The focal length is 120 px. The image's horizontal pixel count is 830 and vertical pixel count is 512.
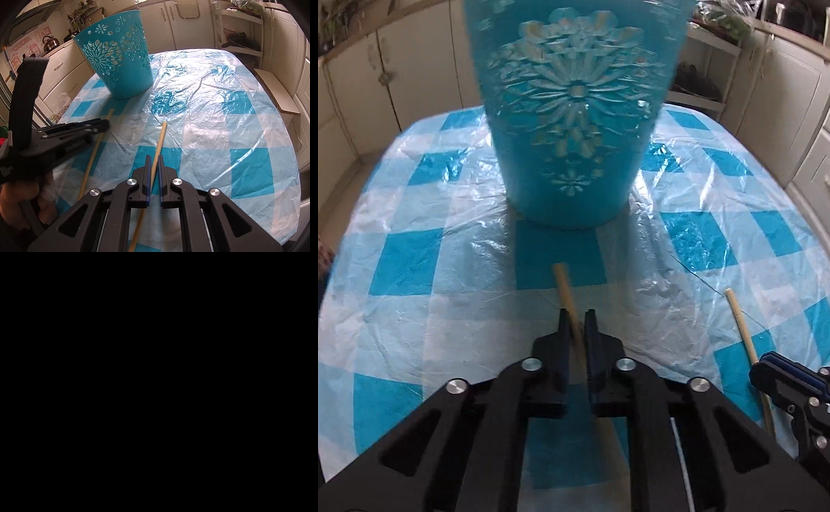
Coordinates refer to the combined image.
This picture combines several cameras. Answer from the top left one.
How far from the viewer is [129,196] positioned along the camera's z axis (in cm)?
6.9

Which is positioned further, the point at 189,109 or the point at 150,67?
the point at 150,67

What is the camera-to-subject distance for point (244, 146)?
11.5 centimetres

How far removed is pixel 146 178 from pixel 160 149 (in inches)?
2.43

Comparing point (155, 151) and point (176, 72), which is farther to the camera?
point (176, 72)

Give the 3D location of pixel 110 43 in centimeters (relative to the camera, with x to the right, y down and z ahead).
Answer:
(-7.1, -13.7, 14.2)

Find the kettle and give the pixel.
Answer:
(50, 42)

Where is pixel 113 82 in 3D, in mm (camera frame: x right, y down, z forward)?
(-80, -91, 205)

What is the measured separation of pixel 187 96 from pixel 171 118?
57 millimetres

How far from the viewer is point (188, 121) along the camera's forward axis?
16.5 centimetres

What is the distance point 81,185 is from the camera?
0.138m

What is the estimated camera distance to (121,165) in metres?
0.147

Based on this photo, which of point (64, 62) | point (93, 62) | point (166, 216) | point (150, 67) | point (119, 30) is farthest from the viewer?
point (64, 62)

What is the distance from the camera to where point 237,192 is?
0.088 m

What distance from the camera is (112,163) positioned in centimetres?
15.2

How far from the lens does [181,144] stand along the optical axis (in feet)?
0.476

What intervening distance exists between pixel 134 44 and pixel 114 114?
0.134 metres

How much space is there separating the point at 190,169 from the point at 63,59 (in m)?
1.549
